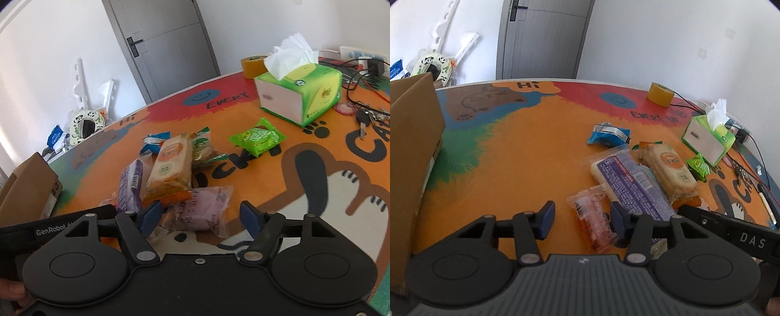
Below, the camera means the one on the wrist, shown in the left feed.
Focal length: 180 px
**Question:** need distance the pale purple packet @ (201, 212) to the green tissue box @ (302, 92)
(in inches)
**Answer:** About 7.2in apart.

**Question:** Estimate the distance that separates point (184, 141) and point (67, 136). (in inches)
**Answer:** Around 72.2in, point to point.

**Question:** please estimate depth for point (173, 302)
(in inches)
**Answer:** About 1.5in from the camera.

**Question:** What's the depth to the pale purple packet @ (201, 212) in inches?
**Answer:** It's about 5.9in away.

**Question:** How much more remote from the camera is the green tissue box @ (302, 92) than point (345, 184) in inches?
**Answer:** My estimate is 1.9in.

